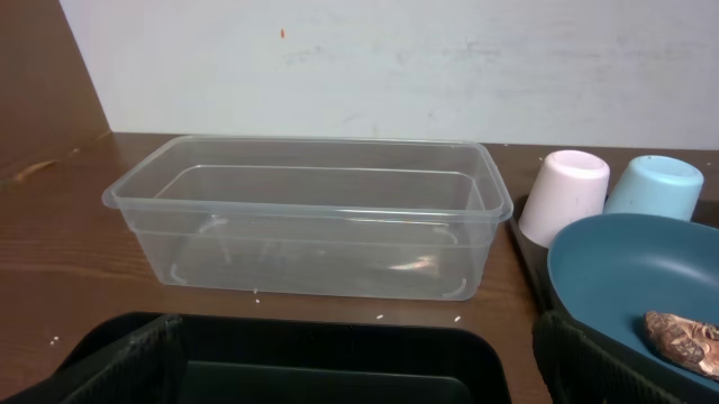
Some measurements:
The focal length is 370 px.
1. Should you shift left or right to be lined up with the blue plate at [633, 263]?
Right.
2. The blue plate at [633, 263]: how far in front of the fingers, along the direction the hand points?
19.9 centimetres.
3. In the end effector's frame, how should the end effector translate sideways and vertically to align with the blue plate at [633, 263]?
Right by 24.4 centimetres, down by 12.0 centimetres.
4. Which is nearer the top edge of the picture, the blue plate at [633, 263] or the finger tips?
The blue plate at [633, 263].
